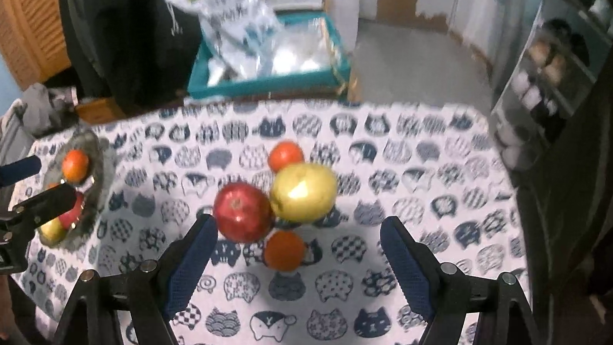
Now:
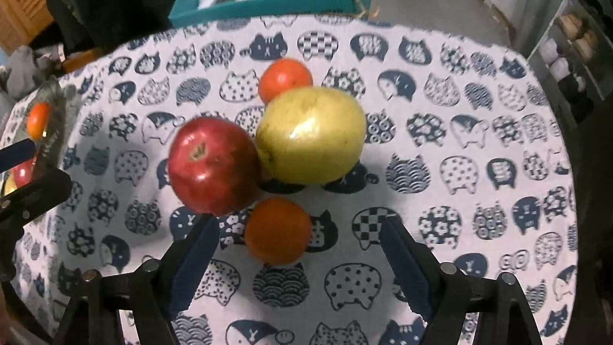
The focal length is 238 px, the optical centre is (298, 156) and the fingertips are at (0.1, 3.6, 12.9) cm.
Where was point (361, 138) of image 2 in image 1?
[335, 192]
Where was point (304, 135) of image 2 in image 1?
[299, 193]
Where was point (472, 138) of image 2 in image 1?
[419, 184]
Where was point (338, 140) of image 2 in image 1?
[319, 196]
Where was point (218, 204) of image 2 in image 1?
[248, 235]
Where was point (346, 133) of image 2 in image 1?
[324, 191]
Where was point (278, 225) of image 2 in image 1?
[285, 248]
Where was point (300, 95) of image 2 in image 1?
[295, 169]
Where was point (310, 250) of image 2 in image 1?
[305, 264]
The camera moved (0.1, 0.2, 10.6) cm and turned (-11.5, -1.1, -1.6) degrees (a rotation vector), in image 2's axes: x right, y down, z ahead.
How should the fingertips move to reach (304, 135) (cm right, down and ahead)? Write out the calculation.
Same point in image 1: (299, 193)
Lens distortion: too large to triangulate
Depth by eye ≈ 13.7 cm
Right of the camera = (x − centre x) × depth ÷ focal length = (304 − 298) × 13.7 ÷ 238 = 0.3 cm
Down from the camera = (y − centre y) × depth ÷ focal length = (135 − 156) × 13.7 ÷ 238 = -1.2 cm
From the fingertips = (right, down, depth) − fingertips = (0.3, -1.2, 13.7) − (0.1, 3.6, 12.9) = (0.2, -4.8, 0.8) cm
If I closed now, would that point be between the fingertips? no
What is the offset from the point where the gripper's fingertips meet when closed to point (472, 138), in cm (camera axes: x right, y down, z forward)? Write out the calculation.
Same point in image 1: (419, 184)
Lens distortion: too large to triangulate
Depth by eye ≈ 18.4 cm
Right of the camera ≈ 16.8 cm
Down from the camera ≈ -1.7 cm
From the fingertips = (right, down, depth) − fingertips = (16.8, -1.7, 18.4) − (0.1, 3.6, 12.9) = (16.7, -5.3, 5.5) cm
If I closed now, would that point be between the fingertips? no
